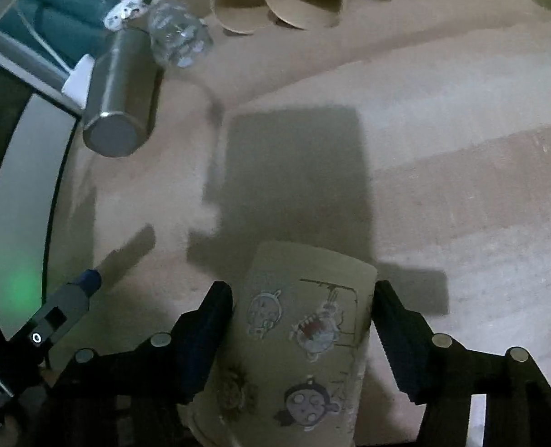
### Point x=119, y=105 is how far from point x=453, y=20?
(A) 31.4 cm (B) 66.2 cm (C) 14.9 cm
(A)

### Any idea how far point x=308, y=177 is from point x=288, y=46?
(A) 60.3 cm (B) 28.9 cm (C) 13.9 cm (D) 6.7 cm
(C)

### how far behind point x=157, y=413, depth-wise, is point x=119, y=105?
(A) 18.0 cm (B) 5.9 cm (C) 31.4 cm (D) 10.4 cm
(A)

